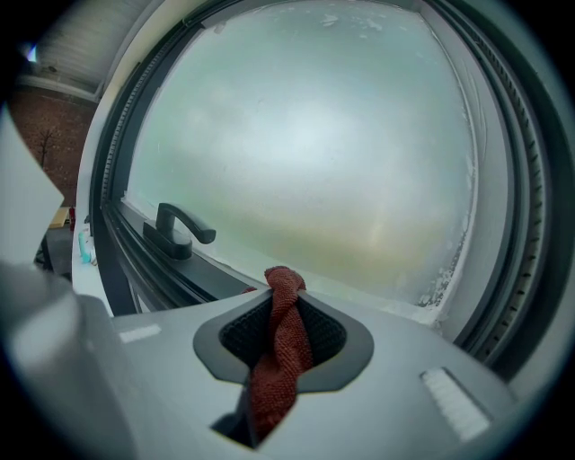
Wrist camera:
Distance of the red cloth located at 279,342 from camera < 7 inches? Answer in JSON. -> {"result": true}
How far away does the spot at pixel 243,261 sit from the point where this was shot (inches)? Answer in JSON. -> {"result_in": 6.1}
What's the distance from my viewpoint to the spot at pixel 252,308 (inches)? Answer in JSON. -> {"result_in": 2.8}
